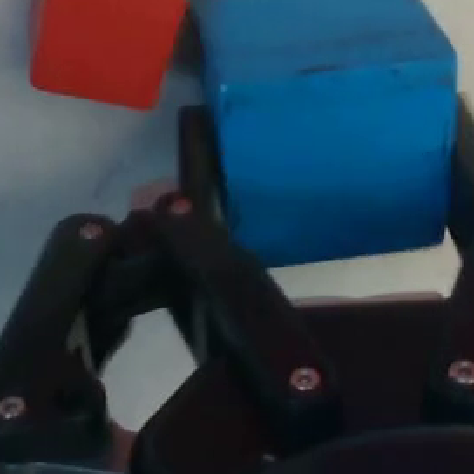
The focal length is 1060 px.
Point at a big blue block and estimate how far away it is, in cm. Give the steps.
Pixel: (330, 67)
Opposite edges: (217, 130), (456, 97)
Size in pixels = √((456 - 217)² + (130 - 97)²) = 241 px
Physical size ≈ 4.8 cm
Depth = focal length × physical size / size in pixels = 1060 × 4.8 / 241 = 21.1 cm
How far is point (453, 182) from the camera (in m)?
0.225
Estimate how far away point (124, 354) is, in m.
0.328
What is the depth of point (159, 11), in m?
0.224
